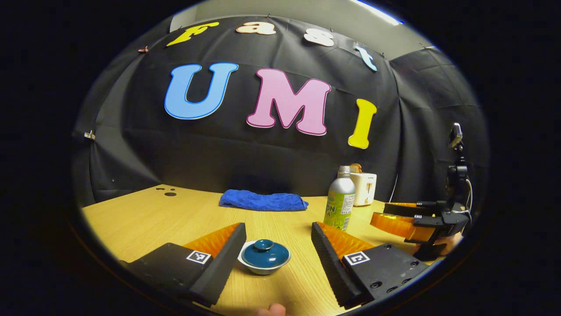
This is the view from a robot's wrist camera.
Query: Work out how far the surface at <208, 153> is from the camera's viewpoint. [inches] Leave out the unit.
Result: 21.3
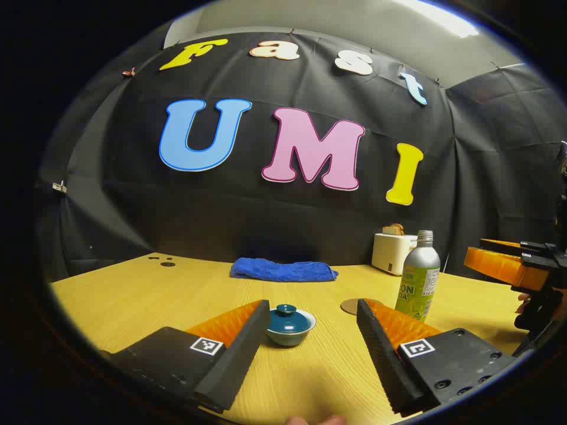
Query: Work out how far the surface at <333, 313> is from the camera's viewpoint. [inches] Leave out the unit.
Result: 12.5
